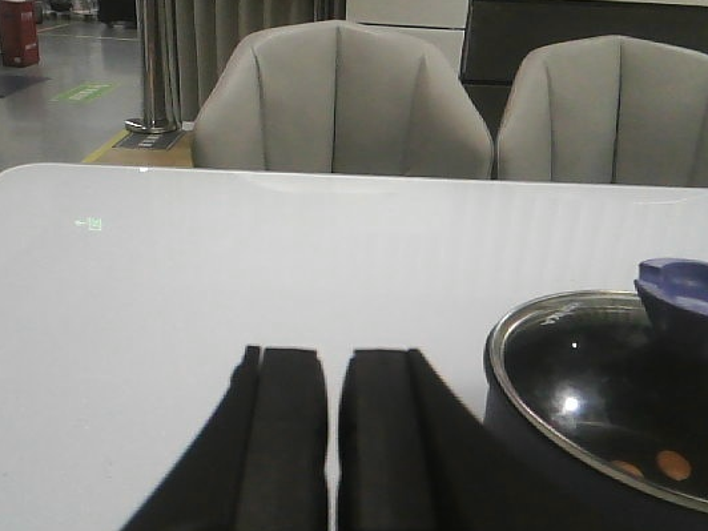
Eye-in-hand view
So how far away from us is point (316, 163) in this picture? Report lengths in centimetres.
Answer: 110.3
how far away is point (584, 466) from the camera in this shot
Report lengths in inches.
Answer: 10.5
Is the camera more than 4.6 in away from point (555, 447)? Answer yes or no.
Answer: yes
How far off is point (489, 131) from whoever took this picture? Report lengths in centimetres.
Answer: 104.8
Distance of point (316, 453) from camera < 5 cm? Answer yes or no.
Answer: no
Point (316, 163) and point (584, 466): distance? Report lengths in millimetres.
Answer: 888
